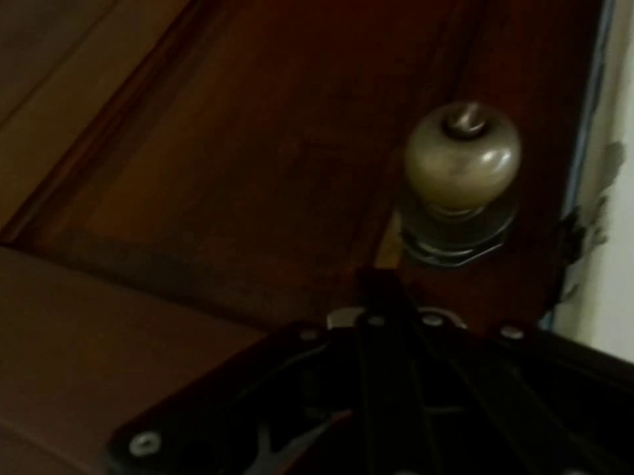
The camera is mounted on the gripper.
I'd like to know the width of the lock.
4.8 cm.

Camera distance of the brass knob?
21.7 cm.

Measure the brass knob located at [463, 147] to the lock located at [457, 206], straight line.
3.4 cm.

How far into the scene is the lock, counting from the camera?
23.8 cm.

